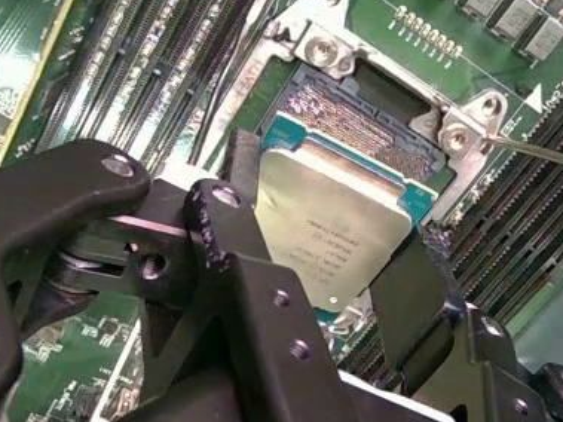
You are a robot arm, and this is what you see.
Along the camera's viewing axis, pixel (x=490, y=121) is 17 cm out.
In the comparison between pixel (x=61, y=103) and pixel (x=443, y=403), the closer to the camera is pixel (x=443, y=403).
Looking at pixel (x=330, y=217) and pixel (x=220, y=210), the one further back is pixel (x=330, y=217).
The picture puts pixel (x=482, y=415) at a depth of 9 cm.
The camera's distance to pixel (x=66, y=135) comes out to 17 cm.
